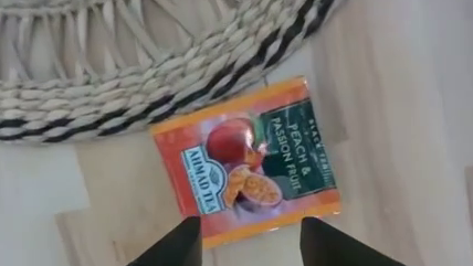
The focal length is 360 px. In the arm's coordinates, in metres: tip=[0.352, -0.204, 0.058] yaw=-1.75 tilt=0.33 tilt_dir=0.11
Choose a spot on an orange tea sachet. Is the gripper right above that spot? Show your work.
Orange tea sachet: at (242, 149)
Going straight down, the gripper lands at: (252, 200)
Error right in the picture ≈ -0.005 m
Error up in the picture ≈ 0.024 m
Picture right, in the arm's axes = (cos(yaw), sin(yaw)) = (cos(-1.75), sin(-1.75)) = (-0.178, -0.984)
Picture up, in the arm's axes = (-sin(yaw), cos(yaw)) = (0.984, -0.178)
Move = error right × picture right + error up × picture up = -0.005 × (-0.178, -0.984) + 0.024 × (0.984, -0.178) = (0.025, 0.001) m
Goal = tip + move = (0.352, -0.204) + (0.025, 0.001) = (0.377, -0.203) m
Length of the move = √(0.025² + 0.001²) = 0.025 m
Lined up (within 0.02 m)? 0.025 ≥ 0.02, so no
